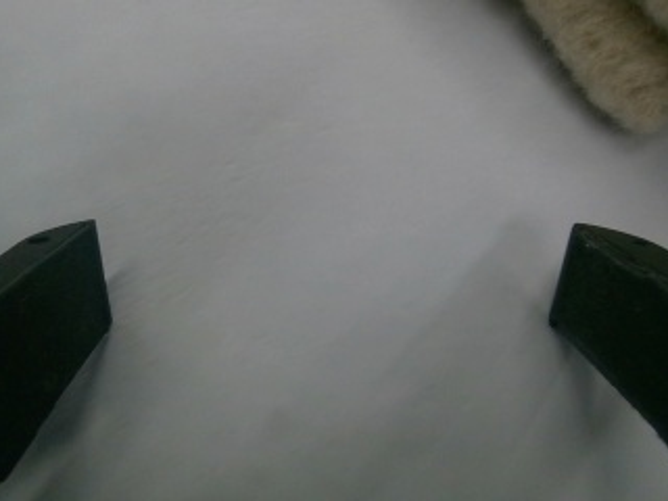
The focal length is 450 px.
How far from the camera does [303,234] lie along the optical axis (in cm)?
10.2

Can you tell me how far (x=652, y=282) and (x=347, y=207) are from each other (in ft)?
0.193

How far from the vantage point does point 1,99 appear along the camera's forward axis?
0.109 metres

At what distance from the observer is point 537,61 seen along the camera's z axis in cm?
12.8

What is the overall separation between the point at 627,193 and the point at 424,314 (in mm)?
61

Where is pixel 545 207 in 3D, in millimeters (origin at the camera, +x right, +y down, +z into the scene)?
(50, -10, 110)

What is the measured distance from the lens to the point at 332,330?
3.71 inches

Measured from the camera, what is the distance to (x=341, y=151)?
0.112m

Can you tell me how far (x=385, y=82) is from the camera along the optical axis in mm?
121

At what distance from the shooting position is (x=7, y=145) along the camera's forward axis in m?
0.104

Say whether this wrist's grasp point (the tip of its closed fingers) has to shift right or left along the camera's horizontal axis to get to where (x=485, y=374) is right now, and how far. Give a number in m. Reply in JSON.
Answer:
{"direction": "right", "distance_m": 0.029}

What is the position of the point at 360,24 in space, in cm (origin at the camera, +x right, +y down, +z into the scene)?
(0.7, -6.4, 12.9)

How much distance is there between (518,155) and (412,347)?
0.057m

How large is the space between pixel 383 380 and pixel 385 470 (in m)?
0.016

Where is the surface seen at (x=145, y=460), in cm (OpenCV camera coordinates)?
(-3.5, 3.9, 8.1)

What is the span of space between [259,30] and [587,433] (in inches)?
4.89

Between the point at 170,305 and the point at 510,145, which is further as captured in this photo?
the point at 510,145

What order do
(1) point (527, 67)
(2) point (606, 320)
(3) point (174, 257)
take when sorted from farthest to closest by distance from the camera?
(1) point (527, 67), (3) point (174, 257), (2) point (606, 320)

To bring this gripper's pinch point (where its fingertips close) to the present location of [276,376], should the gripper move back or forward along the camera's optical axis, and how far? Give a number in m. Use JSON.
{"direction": "back", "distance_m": 0.023}

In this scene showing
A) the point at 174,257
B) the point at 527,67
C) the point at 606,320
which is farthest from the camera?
the point at 527,67

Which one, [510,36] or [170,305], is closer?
[170,305]

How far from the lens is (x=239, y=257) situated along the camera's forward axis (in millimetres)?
98

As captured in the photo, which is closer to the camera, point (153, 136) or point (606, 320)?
point (606, 320)

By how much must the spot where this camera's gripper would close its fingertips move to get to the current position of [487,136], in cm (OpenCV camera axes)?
(3.7, -3.5, 0.4)

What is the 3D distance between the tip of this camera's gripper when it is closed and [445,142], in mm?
42

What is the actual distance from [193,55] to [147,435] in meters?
0.096

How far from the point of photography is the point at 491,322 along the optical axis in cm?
9.8
